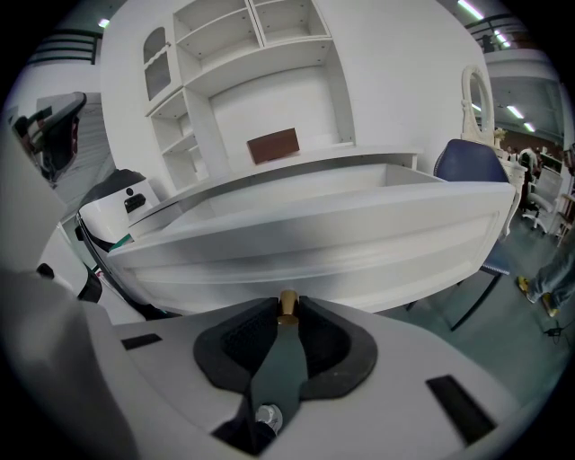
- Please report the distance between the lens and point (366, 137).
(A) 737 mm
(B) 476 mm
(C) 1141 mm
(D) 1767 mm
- B
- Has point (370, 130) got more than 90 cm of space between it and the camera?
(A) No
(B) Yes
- A
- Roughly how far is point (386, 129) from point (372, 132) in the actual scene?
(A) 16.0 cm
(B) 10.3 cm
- B
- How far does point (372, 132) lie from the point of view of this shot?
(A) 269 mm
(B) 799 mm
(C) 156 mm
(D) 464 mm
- D
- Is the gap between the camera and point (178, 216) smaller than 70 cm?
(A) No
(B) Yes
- B
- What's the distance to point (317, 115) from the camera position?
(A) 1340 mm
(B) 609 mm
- B
